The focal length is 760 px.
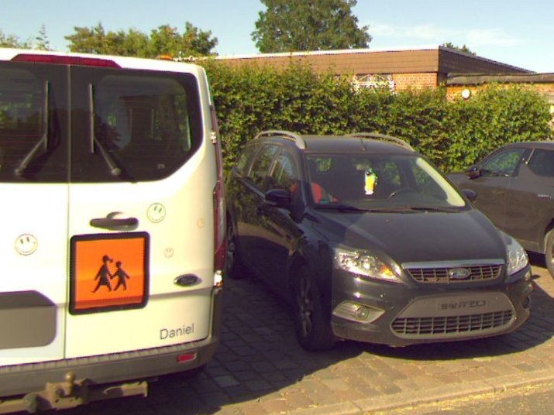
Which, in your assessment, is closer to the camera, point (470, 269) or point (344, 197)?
point (470, 269)

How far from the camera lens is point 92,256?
4.06 metres

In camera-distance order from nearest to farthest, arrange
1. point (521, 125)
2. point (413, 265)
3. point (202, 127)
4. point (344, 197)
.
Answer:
1. point (202, 127)
2. point (413, 265)
3. point (344, 197)
4. point (521, 125)

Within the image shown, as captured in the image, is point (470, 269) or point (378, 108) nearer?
point (470, 269)

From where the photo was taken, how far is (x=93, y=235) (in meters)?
4.05

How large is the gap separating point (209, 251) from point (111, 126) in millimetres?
844

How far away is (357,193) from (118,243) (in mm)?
3899

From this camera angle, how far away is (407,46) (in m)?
18.8

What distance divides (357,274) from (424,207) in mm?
1255

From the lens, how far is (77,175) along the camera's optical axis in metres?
3.99

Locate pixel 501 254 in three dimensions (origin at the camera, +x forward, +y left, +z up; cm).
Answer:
(560, -169, -34)

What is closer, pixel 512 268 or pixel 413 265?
pixel 413 265

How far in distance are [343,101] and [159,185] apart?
878cm

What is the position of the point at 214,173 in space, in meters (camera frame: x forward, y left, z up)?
(4.50, 0.35, 0.19)

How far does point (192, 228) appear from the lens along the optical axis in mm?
4274

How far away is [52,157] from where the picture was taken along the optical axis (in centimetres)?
393

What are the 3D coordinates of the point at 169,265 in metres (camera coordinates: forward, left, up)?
(4.21, 0.56, -0.29)

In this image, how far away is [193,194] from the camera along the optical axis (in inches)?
169

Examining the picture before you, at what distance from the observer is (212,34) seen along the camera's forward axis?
6747cm

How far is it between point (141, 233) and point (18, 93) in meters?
0.89

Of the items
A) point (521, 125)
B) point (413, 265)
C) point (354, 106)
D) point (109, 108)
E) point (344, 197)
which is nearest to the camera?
point (109, 108)

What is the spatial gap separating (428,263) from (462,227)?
33.0 inches

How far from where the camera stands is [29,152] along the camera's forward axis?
12.9 ft
